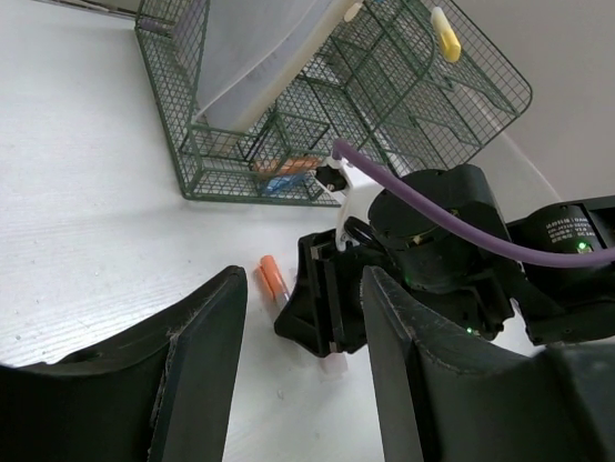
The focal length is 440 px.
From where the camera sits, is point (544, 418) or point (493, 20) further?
point (493, 20)

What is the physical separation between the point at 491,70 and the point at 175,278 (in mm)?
641

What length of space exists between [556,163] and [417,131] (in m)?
0.237

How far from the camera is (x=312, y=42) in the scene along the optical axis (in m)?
0.420

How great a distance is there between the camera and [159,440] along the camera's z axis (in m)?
0.071

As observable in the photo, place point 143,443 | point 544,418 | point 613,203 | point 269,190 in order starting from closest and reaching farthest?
point 544,418 < point 143,443 < point 613,203 < point 269,190

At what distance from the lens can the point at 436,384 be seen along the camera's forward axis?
5.8cm

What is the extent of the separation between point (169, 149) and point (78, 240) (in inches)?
6.38

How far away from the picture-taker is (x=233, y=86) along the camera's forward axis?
0.465 meters

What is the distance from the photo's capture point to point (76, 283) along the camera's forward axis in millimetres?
346

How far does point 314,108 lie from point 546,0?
40.1cm

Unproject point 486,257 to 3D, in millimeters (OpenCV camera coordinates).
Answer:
(105, 15, 252)

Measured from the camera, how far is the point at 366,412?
1.373 ft

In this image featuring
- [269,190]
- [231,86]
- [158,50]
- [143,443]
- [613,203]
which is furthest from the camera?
[158,50]

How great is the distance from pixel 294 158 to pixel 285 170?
0.019 metres

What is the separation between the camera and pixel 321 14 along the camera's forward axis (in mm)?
397

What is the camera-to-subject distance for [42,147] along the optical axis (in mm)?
404

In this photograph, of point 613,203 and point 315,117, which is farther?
point 315,117

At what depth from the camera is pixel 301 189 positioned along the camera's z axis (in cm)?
57.1

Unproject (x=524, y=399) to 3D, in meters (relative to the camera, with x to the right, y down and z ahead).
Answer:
(0.020, 0.016, 0.040)

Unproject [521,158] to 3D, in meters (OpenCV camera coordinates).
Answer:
(0.364, -0.124, 0.724)

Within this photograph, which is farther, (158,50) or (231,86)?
(158,50)

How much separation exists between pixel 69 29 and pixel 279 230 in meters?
0.349
